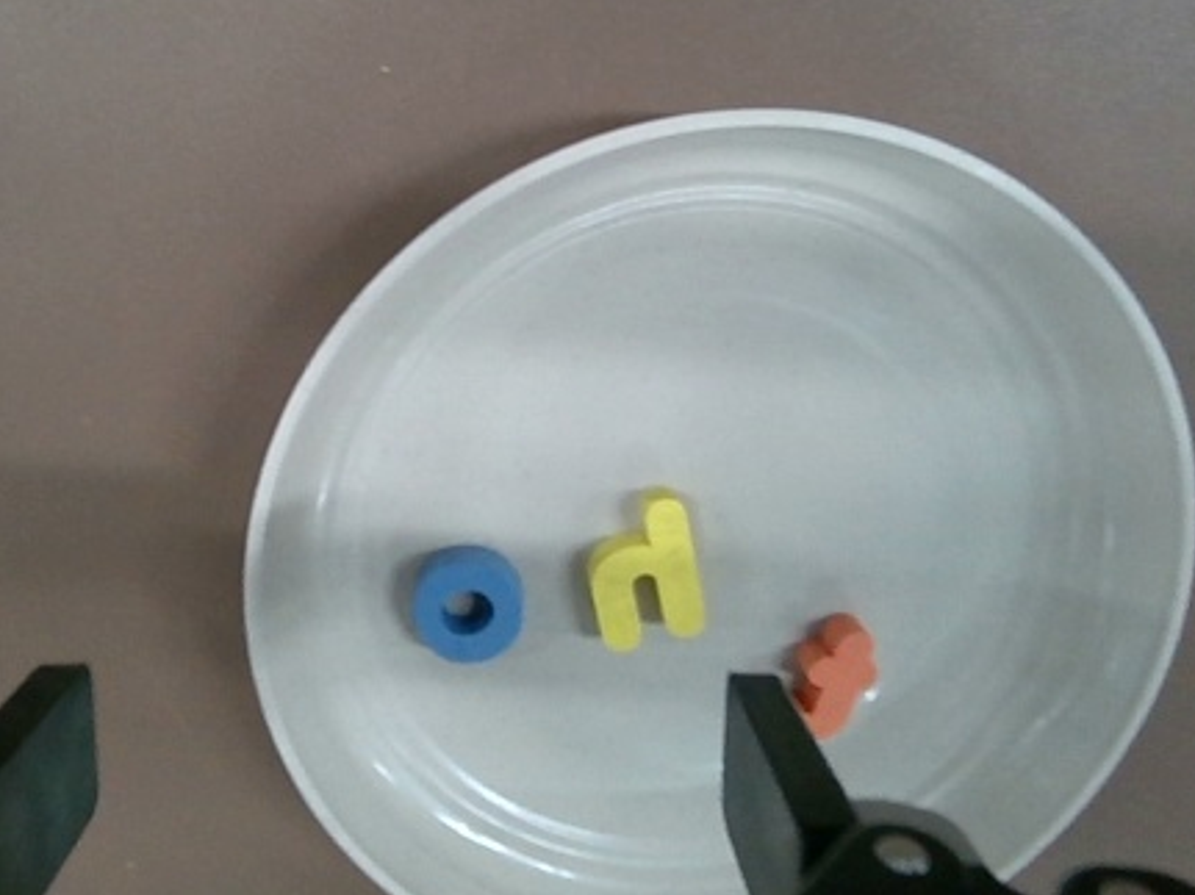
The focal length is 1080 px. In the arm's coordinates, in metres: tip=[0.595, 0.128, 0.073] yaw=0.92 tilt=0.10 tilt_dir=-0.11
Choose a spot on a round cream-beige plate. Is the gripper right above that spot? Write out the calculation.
Round cream-beige plate: at (1038, 333)
Going straight down, the gripper lands at: (419, 518)
Offset right in the image ≈ 0.130 m
Offset up in the image ≈ 0.040 m
Image right, in the arm's axes = (cos(yaw), sin(yaw)) = (cos(0.92), sin(0.92)) = (0.606, 0.796)
Image up, in the arm's axes = (-sin(yaw), cos(yaw)) = (-0.796, 0.606)
Move = offset right × image right + offset up × image up = 0.130 × (0.606, 0.796) + 0.040 × (-0.796, 0.606) = (0.047, 0.128) m
New position = tip + move = (0.595, 0.128) + (0.047, 0.128) = (0.642, 0.256) m
Distance to move = √(0.047² + 0.128²) = 0.136 m
Lined up (within 0.02 m)? 0.136 ≥ 0.02, so no
